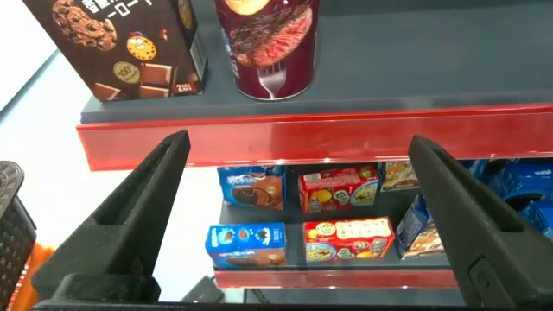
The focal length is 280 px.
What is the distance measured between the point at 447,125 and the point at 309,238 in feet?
1.08

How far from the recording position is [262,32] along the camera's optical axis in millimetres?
173

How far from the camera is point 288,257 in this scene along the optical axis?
0.54 metres

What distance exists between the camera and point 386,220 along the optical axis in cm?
49.6

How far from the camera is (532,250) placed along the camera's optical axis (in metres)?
0.07

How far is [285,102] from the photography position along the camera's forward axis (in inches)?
8.28

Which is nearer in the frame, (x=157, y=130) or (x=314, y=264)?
(x=157, y=130)

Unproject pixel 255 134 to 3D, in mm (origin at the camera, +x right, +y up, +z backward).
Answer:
(-15, 18, -213)

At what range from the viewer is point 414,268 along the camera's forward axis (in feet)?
1.68

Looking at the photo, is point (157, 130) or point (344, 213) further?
point (344, 213)

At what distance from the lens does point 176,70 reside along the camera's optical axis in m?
0.21

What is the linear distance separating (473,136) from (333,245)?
1.081ft

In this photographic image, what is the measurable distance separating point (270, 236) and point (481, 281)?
1.393 feet

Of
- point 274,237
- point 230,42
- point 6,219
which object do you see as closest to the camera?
point 230,42

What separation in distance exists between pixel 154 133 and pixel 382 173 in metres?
0.48

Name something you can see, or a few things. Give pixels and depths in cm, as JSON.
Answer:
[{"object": "red shelf-edge strip", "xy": [302, 133], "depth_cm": 21.1}]

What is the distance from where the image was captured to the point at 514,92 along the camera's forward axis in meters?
0.20

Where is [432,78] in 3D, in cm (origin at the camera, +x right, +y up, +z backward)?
(12.3, 6.3, -21.9)
